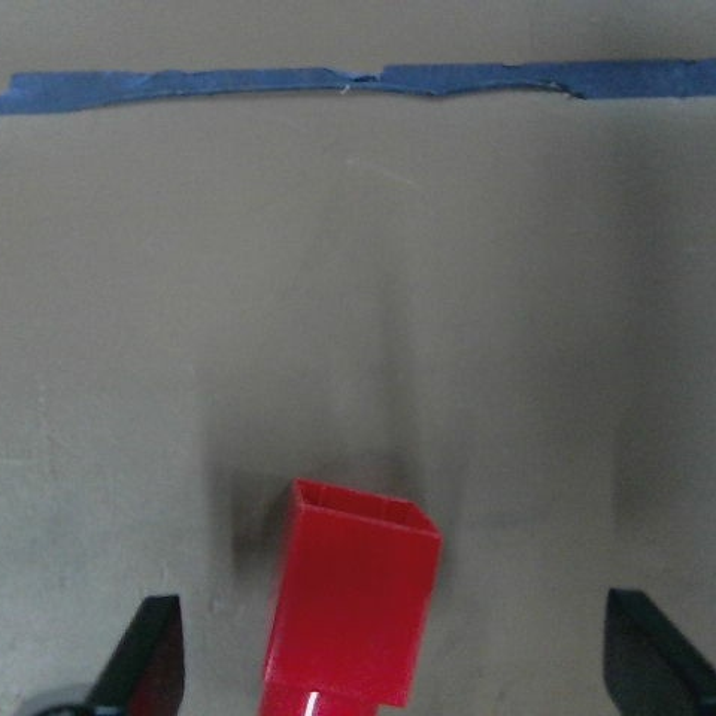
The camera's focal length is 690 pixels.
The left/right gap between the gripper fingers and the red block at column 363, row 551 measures 0.7cm left.
